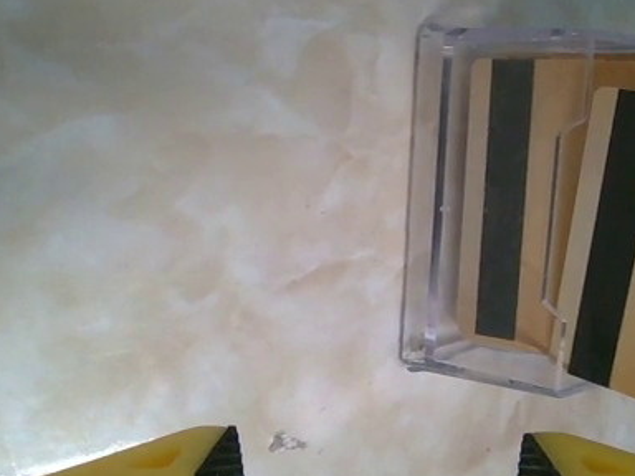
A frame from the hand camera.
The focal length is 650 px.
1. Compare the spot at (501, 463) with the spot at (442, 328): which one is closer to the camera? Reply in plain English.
When the spot at (501, 463) and the spot at (442, 328) are compared by distance to the camera, the closer is the spot at (442, 328).
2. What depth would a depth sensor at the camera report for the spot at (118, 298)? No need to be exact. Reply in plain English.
The estimated depth of the spot at (118, 298) from the camera is 6 inches.
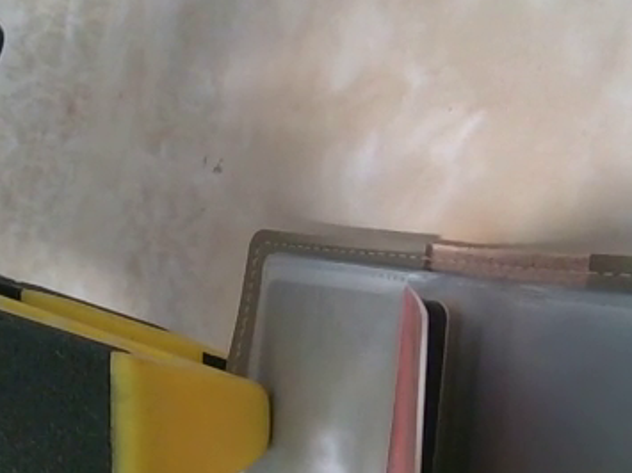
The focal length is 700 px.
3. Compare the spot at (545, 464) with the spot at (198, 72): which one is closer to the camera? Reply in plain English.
When the spot at (545, 464) and the spot at (198, 72) are compared by distance to the camera, the closer is the spot at (545, 464).
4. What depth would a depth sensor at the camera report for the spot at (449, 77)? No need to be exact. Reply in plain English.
The estimated depth of the spot at (449, 77) from the camera is 6 inches.
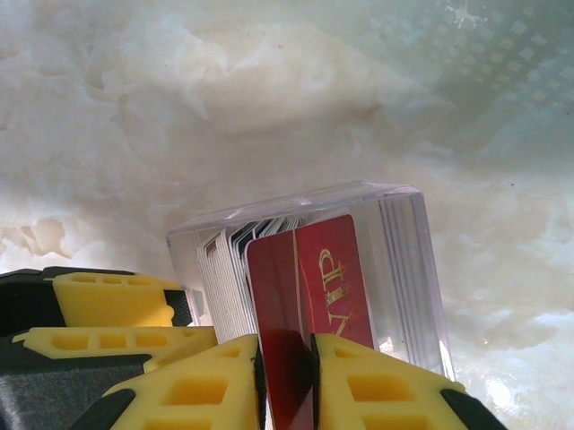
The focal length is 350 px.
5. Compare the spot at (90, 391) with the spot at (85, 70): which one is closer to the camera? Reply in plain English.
When the spot at (90, 391) and the spot at (85, 70) are compared by distance to the camera, the closer is the spot at (90, 391).
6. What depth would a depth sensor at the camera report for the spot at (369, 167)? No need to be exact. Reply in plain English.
The estimated depth of the spot at (369, 167) from the camera is 6 inches.
